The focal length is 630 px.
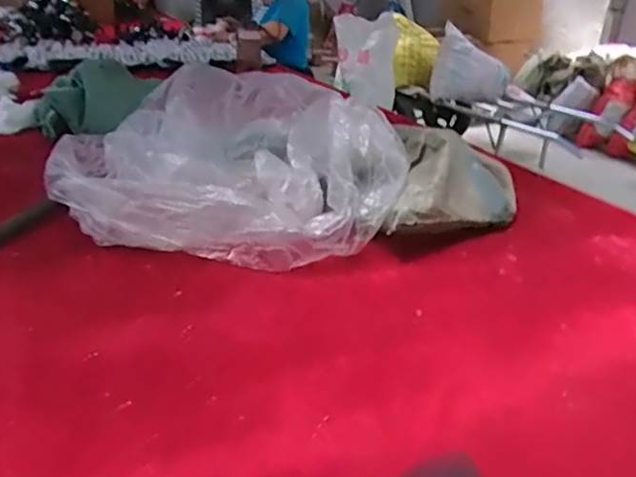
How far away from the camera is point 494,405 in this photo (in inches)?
28.96

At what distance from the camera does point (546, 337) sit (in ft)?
2.834

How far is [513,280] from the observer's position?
1.023 meters

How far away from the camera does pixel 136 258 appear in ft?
3.381

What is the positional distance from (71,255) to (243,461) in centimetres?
54.4

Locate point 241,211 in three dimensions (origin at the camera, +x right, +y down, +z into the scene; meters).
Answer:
(-0.118, -0.042, 0.969)

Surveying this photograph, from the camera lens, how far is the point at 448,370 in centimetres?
78.8

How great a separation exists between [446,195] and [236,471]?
27.39 inches

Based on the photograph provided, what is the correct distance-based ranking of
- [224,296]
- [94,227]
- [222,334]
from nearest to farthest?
[222,334]
[224,296]
[94,227]

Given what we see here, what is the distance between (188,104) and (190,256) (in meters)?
0.352

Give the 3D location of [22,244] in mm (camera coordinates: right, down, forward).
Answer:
(-499, 11, 1033)

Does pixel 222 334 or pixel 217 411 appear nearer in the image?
pixel 217 411

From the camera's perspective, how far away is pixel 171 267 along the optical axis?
1002 millimetres

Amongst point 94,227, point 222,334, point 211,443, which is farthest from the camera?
point 94,227

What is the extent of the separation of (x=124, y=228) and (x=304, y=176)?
327mm

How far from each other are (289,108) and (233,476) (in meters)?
0.815

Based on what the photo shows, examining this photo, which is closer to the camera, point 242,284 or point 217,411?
point 217,411

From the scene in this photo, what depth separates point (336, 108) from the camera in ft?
3.557

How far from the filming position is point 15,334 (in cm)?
77.4

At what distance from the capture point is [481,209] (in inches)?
46.85

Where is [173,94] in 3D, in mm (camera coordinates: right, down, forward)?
(-285, -285, 1227)

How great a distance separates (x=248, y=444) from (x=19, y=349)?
0.323 meters

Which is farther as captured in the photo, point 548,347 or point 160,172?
point 160,172
